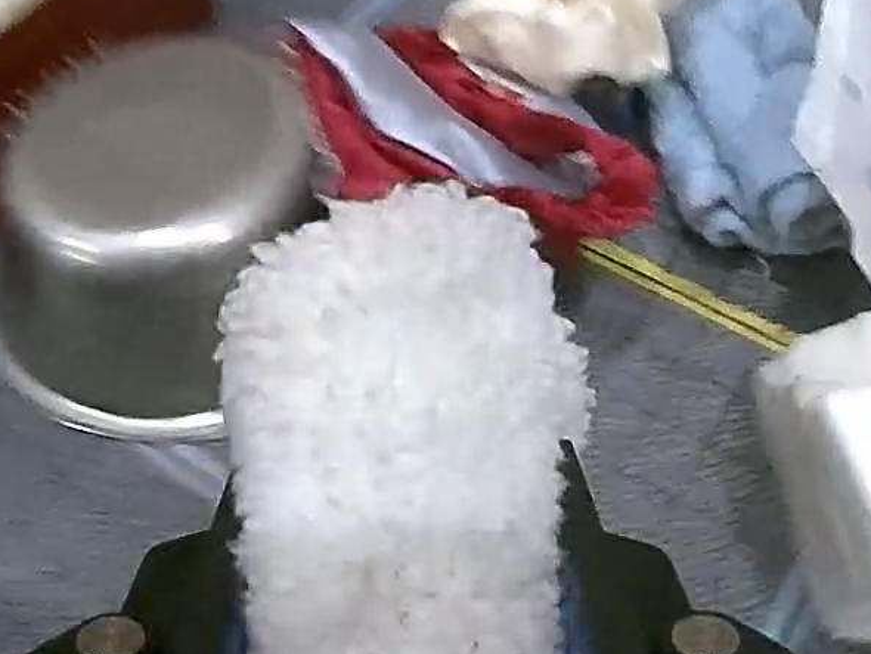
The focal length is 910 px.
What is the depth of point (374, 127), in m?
0.206
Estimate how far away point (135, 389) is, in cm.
21.0
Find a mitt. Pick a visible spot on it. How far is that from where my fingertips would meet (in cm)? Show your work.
Where the fingertips would meet: pixel (414, 484), depth ≈ 12.9 cm
Mitt: pixel (399, 473), depth ≈ 9.7 cm
Ahead = object depth - fingertip depth = 9.7 - 12.9 = -3.2 cm
Right of the fingertips ≈ -0.2 cm
Down from the fingertips ≈ -1.0 cm
Total distance = √(ahead² + right² + down²) = √((-3.2)² + (-0.2)² + (-1.0)²) = 3.4 cm
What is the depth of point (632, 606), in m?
0.085
